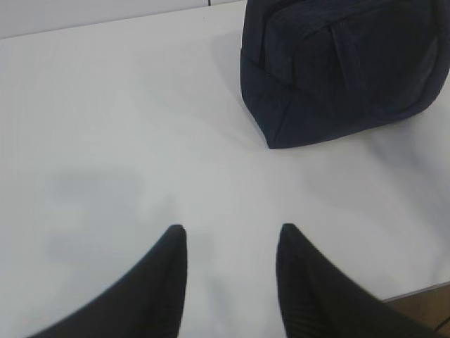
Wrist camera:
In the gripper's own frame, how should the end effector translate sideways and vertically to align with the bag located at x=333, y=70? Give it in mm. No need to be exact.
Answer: 99 mm right; 32 mm up
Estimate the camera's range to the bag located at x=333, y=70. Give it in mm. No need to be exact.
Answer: 329 mm
